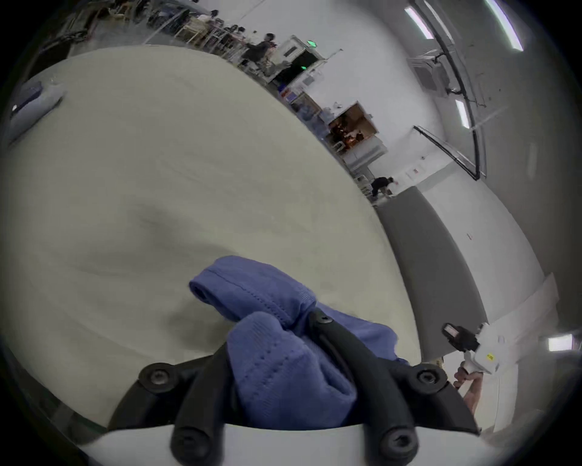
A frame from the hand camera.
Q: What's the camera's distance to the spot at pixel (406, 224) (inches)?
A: The camera is 49.9 inches from the spot at pixel (406, 224).
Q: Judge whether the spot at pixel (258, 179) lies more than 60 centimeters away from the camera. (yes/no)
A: No.
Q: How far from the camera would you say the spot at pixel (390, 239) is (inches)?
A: It's roughly 52.7 inches from the lens.
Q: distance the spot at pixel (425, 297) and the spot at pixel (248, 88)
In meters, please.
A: roughly 1.630 meters
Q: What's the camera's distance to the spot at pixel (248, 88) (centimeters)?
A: It's roughly 65.0 centimeters from the lens.
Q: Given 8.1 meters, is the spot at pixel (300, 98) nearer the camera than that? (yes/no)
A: Yes.
